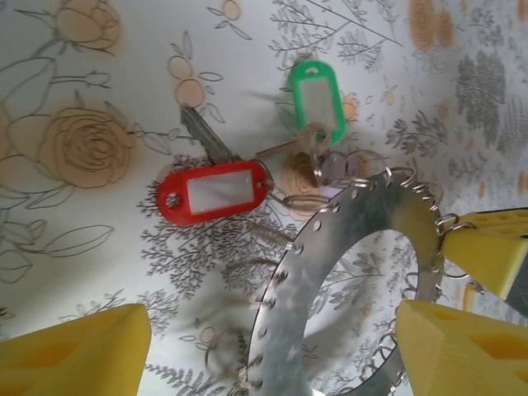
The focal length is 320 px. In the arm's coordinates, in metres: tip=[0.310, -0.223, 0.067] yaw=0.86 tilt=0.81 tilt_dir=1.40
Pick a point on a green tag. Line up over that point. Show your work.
Green tag: pixel (318, 103)
Spot straight below the gripper: (188, 276)
Offset right in the picture ~ 0.070 m
Offset up in the picture ~ 0.078 m
Picture right, in the arm's axes = (cos(yaw), sin(yaw)) = (cos(0.86), sin(0.86)) = (0.652, 0.758)
Picture up, in the arm's axes = (-sin(yaw), cos(yaw)) = (-0.758, 0.652)
Move = offset right * picture right + offset up * picture up = 0.070 * (0.652, 0.758) + 0.078 * (-0.758, 0.652) = (-0.013, 0.104) m
Goal = tip + move = (0.310, -0.223) + (-0.013, 0.104) = (0.297, -0.119) m
Distance to move = sqrt((-0.013)**2 + 0.104**2) = 0.105 m
Already lined up (within 0.02 m)? 0.105 >= 0.02, so no
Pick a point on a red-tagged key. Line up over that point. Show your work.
Red-tagged key: pixel (196, 195)
Spot straight below the gripper: (188, 276)
Offset right in the picture ~ 0.001 m
Offset up in the picture ~ 0.034 m
Picture right, in the arm's axes = (cos(yaw), sin(yaw)) = (cos(0.86), sin(0.86)) = (0.652, 0.758)
Picture up, in the arm's axes = (-sin(yaw), cos(yaw)) = (-0.758, 0.652)
Move = offset right * picture right + offset up * picture up = 0.001 * (0.652, 0.758) + 0.034 * (-0.758, 0.652) = (-0.025, 0.023) m
Goal = tip + move = (0.310, -0.223) + (-0.025, 0.023) = (0.285, -0.200) m
Distance to move = sqrt((-0.025)**2 + 0.023**2) = 0.034 m
Already lined up (within 0.02 m)? 0.034 >= 0.02, so no
